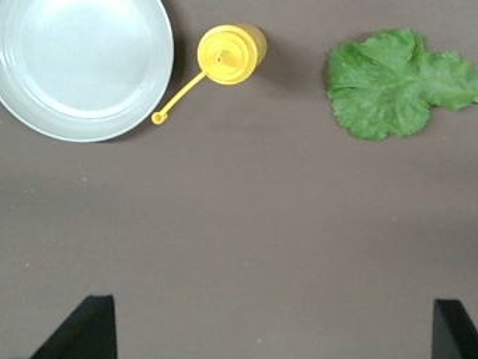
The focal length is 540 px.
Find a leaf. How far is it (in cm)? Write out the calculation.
Position in the image: (387, 83)
Endpoints: (332, 104), (464, 59)
Span in pixels = sqrt((464 - 332)**2 + (104 - 59)**2) = 139 px
Physical span ~ 14.5 cm
Distance from the camera = focal length * physical span / span in pixels = 540 * 14.5 / 139 = 56.3 cm
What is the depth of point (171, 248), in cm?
60.9
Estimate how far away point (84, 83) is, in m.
0.571
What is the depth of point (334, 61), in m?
0.563
